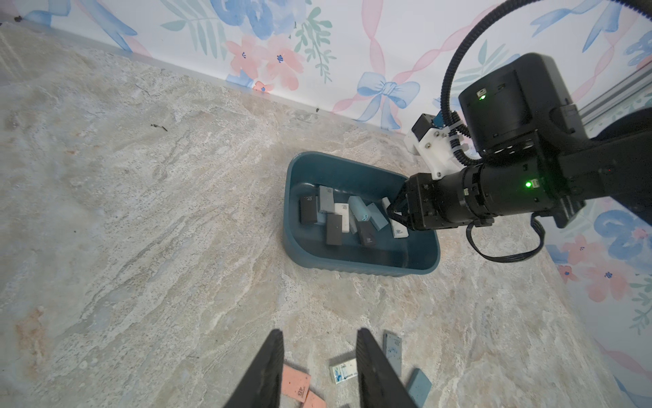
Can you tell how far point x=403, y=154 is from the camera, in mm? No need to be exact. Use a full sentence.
The camera's distance to point x=403, y=154 comes out to 541 mm.
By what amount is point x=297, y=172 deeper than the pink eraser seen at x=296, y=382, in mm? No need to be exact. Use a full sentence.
In this image, point x=297, y=172 is behind the pink eraser seen at x=296, y=382 by roughly 101 mm.
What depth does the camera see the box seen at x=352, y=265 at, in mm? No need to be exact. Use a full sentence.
The depth of the box seen at x=352, y=265 is 280 mm.
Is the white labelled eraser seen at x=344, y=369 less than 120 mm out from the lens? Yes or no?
no
